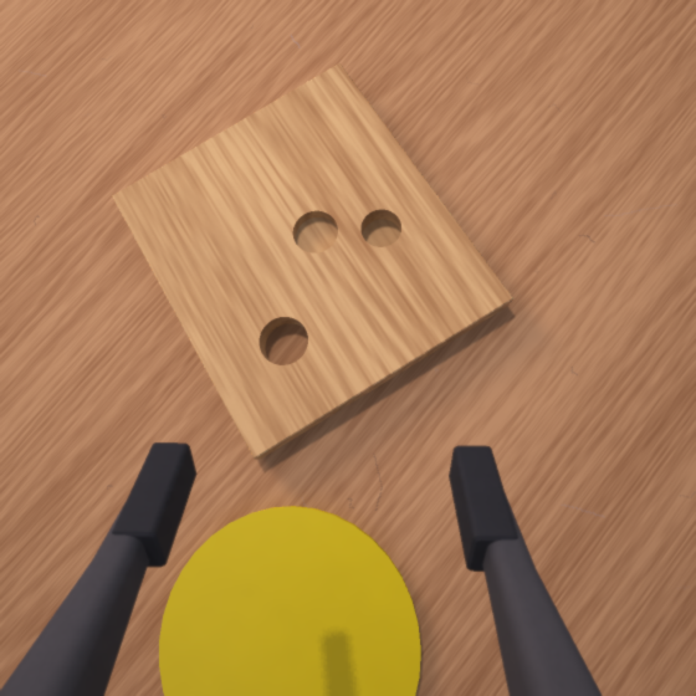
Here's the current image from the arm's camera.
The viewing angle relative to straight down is 13 degrees.
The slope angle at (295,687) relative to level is 0 degrees.
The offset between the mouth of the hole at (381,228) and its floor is 0.9 cm.
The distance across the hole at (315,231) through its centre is 2.0 cm.
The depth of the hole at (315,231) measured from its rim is 0.6 cm.
